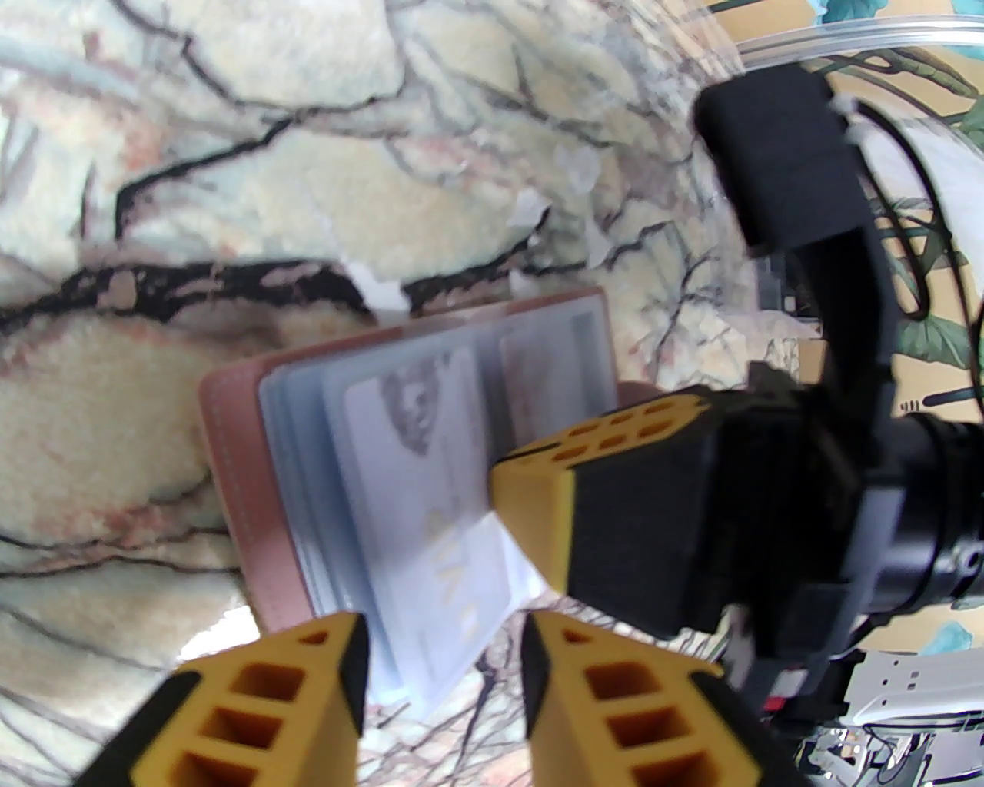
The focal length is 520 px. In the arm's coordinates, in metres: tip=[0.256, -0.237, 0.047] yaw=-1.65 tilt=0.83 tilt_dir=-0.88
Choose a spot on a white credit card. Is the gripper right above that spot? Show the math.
White credit card: pixel (435, 559)
Where the gripper would land: (356, 585)
Error right in the image ≈ 0.026 m
Error up in the image ≈ 0.002 m
Image right, in the arm's axes = (cos(yaw), sin(yaw)) = (cos(-1.65), sin(-1.65)) = (-0.079, -0.997)
Image up, in the arm's axes = (-sin(yaw), cos(yaw)) = (0.997, -0.079)
Move = error right · image right + error up · image up = 0.026 · (-0.079, -0.997) + 0.002 · (0.997, -0.079) = (0.000, -0.026) m
Target = tip + move = (0.256, -0.237) + (0.000, -0.026) = (0.256, -0.263) m
Length of the move = √(0.000² + (-0.026)²) = 0.026 m
Lined up (within 0.02 m)? 0.026 ≥ 0.02, so no
